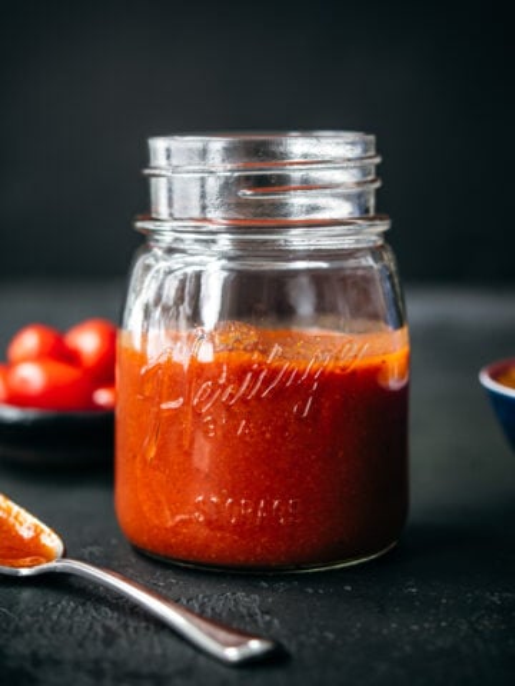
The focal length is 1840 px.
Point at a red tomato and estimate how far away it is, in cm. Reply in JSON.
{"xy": [49, 385], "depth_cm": 69.3}
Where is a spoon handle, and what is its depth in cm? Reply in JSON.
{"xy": [178, 615], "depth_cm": 48.2}
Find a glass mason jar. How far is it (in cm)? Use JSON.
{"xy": [262, 359], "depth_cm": 53.0}
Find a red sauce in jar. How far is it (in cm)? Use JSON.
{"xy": [262, 446], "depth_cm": 52.7}
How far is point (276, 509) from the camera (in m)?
0.530
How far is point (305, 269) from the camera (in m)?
0.538
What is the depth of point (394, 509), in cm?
55.3
